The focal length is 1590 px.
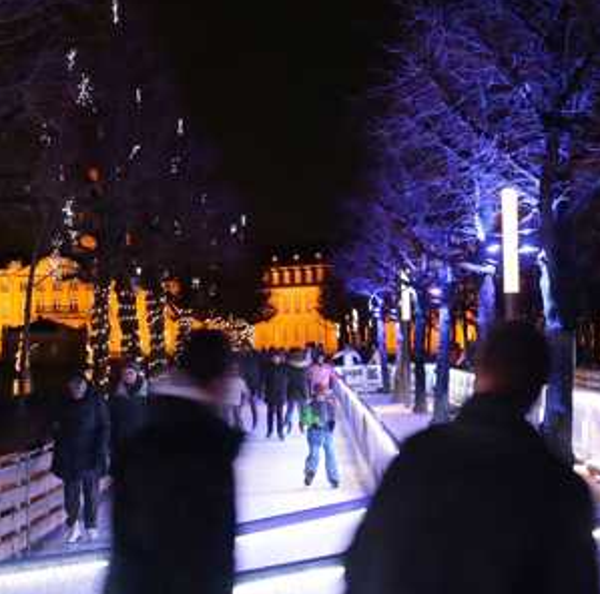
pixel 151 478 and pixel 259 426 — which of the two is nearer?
pixel 151 478

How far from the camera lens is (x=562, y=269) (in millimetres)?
24018

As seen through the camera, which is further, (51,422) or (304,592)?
(51,422)

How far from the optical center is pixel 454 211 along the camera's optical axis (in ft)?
114

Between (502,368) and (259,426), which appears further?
(259,426)

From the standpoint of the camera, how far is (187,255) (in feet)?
193

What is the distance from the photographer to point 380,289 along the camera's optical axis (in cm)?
6246

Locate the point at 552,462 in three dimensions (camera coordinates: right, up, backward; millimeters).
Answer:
(543, -357, -3450)

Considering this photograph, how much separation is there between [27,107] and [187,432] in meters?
20.5

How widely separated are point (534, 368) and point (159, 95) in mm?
42861

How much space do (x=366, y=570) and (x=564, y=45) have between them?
2061 centimetres

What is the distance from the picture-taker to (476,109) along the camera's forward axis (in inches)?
994

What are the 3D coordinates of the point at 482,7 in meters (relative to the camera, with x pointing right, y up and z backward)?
(2.62, 4.17, -23.34)

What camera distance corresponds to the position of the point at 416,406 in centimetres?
4047

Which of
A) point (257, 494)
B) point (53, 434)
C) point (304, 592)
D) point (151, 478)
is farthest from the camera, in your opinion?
point (257, 494)

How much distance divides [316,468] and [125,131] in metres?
23.9

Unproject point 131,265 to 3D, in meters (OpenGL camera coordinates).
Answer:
(-4.97, 0.91, -46.85)

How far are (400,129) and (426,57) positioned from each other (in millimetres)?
4864

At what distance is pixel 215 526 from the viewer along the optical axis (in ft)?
14.3

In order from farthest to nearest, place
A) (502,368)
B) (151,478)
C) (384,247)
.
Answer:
(384,247) > (151,478) > (502,368)

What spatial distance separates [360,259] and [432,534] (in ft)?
192

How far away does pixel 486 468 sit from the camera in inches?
132

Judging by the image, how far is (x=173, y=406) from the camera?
14.5 feet
